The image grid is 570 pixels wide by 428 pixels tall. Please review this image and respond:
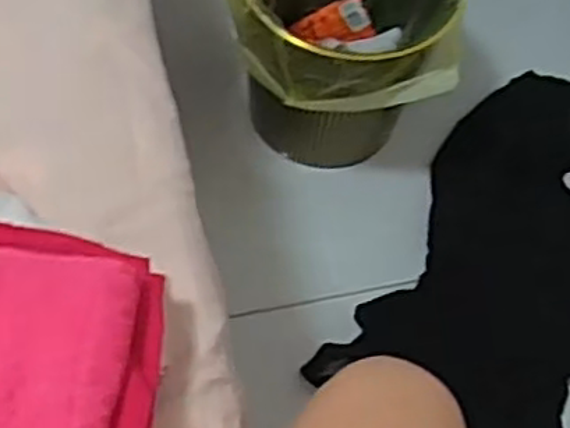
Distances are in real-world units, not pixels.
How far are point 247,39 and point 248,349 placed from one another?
0.354 meters

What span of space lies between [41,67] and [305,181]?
605 mm

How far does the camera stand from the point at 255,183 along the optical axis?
122.8 centimetres

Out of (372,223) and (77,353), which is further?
(372,223)

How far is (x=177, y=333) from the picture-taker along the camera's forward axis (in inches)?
22.36

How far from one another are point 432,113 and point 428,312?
0.975 feet

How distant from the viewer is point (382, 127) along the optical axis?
3.850 ft

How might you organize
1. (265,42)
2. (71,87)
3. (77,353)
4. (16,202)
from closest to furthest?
(77,353)
(16,202)
(71,87)
(265,42)

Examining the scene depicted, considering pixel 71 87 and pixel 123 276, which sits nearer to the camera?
pixel 123 276

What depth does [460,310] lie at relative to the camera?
1.052 metres

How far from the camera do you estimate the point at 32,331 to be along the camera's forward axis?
48.8 cm

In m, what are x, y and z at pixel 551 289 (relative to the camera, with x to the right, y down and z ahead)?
(0.323, 0.092, 1.111)

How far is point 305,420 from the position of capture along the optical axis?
534 mm

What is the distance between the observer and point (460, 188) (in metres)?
1.145

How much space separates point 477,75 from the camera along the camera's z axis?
1214 mm

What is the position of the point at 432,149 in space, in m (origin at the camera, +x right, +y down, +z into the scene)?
(0.191, -0.083, 1.175)

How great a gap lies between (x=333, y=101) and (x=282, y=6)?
0.703ft

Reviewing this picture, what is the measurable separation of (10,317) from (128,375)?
7.5 centimetres

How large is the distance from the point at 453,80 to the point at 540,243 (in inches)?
10.53

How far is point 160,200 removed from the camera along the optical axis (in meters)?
0.610

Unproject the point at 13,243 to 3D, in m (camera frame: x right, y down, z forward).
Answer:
(-0.165, 0.018, 0.533)

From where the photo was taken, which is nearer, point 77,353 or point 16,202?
point 77,353

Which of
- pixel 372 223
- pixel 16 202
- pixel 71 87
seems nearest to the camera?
pixel 16 202
